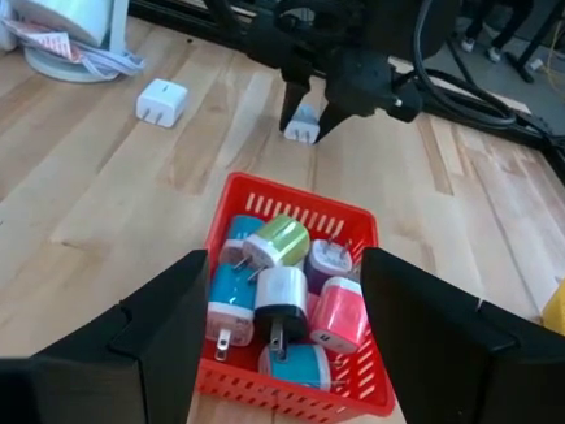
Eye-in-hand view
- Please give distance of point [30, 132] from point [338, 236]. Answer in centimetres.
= 28.2
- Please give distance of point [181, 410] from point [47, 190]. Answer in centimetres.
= 29.3
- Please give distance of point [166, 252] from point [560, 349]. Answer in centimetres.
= 28.0
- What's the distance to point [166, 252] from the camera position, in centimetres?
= 31.2
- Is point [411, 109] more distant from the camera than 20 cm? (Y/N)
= Y
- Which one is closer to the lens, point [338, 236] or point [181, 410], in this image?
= point [181, 410]
